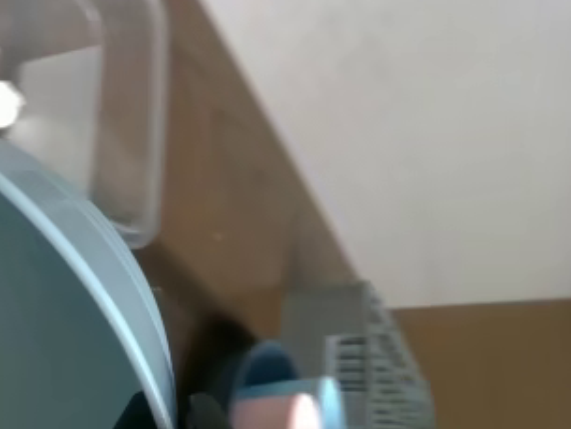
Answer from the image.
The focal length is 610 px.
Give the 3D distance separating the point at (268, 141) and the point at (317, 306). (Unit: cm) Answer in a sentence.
A straight line from the point at (268, 141) to the point at (317, 306) would be 21 cm long.
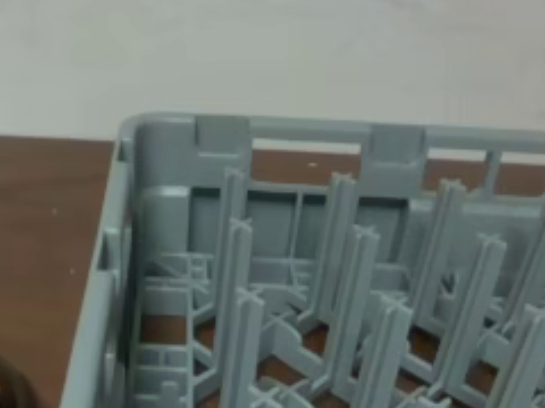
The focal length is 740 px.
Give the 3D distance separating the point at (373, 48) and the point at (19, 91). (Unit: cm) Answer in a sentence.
A straight line from the point at (373, 48) to the point at (19, 91) would be 27 cm long.
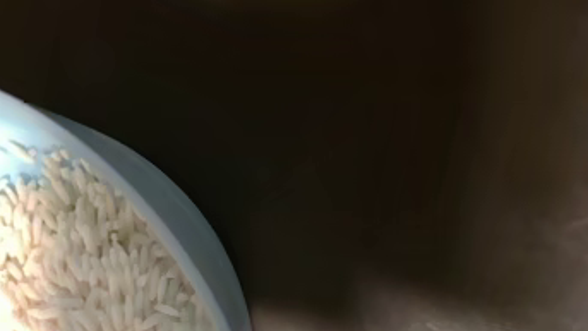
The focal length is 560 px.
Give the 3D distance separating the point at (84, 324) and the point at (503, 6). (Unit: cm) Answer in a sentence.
A straight line from the point at (84, 324) to the point at (503, 6) would be 10 cm long.
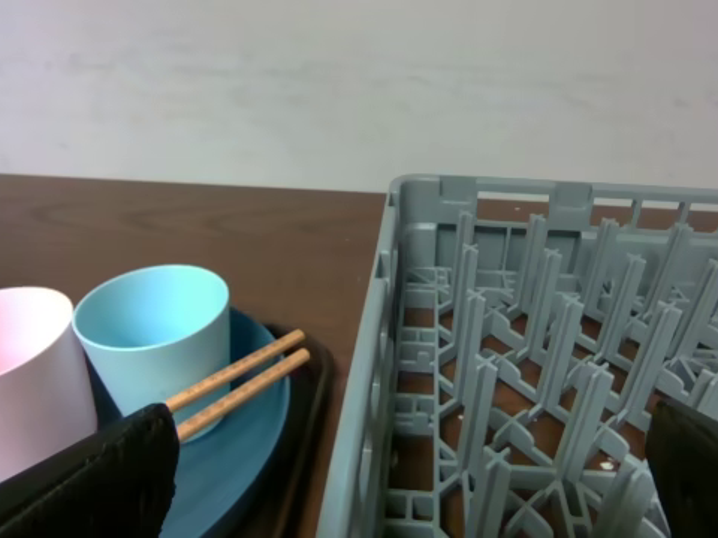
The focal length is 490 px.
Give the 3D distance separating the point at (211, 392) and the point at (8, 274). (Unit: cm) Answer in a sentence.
A straight line from the point at (211, 392) to the point at (8, 274) would be 32 cm long.
